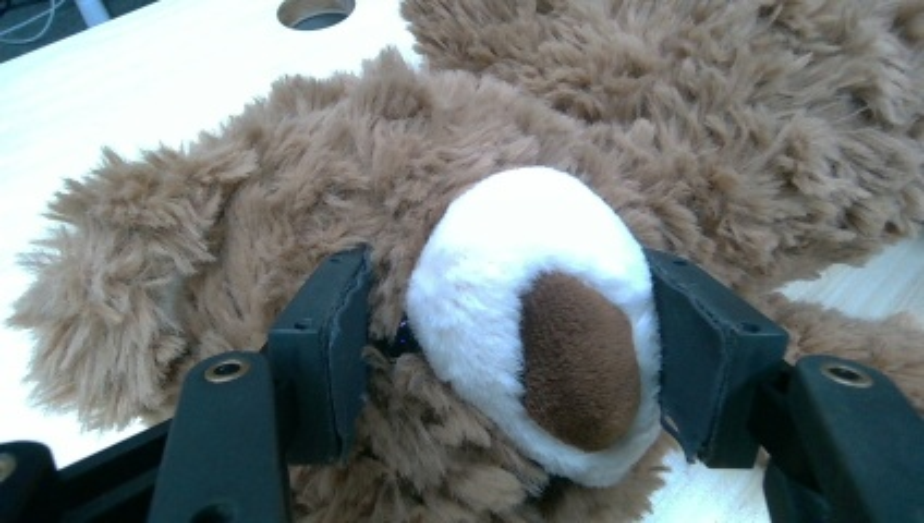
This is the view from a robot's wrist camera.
(1) Grasp planning: width of the white muzzle near (x=530, y=327), in inches? Return JSON.
Solution: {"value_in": 1.8}
